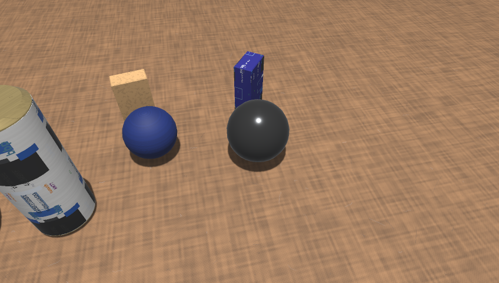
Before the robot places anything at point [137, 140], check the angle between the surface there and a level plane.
63 deg

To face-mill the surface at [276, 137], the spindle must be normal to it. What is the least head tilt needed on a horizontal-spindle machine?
27 deg

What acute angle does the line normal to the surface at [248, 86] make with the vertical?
90 deg

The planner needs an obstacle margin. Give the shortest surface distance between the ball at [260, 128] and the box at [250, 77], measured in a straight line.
2.2 cm

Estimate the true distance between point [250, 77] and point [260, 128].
7.8 cm

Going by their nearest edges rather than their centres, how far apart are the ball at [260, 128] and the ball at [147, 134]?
5.4 cm

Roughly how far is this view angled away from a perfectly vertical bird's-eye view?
43 deg

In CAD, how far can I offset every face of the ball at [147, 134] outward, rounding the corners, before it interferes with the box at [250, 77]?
8.1 cm

